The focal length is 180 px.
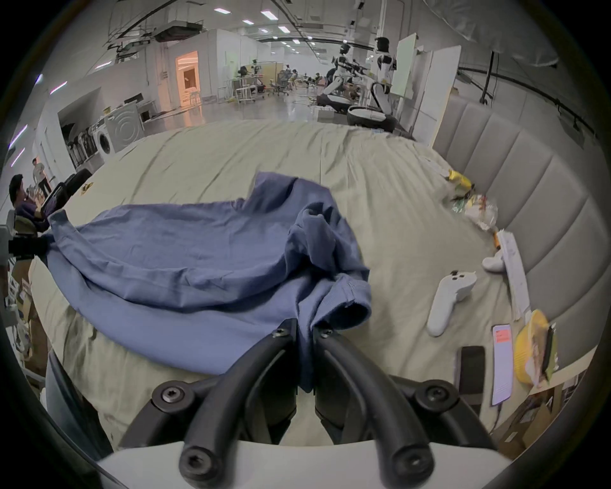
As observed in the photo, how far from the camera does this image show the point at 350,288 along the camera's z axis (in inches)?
4.67

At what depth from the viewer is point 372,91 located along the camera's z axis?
179.3 centimetres

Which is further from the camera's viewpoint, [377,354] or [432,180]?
[432,180]

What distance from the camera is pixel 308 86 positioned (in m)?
4.64

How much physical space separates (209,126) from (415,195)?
92.4 centimetres

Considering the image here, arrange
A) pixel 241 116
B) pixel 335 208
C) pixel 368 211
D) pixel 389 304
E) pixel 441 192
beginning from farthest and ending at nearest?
pixel 241 116
pixel 441 192
pixel 368 211
pixel 335 208
pixel 389 304

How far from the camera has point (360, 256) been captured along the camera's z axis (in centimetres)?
27.3

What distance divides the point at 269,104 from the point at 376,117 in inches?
113.42

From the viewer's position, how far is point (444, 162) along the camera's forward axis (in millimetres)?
592

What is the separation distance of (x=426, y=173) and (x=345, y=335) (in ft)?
1.90

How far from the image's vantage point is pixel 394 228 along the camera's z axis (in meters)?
0.32

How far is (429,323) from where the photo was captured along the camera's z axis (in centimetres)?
20.3

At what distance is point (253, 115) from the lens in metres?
2.82

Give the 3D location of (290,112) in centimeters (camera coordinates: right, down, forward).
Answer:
(-29.8, -264.4, 296.8)

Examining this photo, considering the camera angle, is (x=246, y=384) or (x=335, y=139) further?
(x=335, y=139)

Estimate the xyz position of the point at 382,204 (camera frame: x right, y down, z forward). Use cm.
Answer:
(16.3, -8.6, 35.7)

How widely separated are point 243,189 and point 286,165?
0.459 ft

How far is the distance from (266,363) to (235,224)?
24.2 cm

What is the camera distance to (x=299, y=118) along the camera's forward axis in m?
2.62

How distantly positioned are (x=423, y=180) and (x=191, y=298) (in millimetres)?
622

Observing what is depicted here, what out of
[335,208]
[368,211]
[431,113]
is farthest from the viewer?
[431,113]

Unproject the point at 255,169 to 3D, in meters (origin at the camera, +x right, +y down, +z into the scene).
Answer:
(-0.124, -0.186, 0.408)

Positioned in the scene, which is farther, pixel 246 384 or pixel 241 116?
pixel 241 116
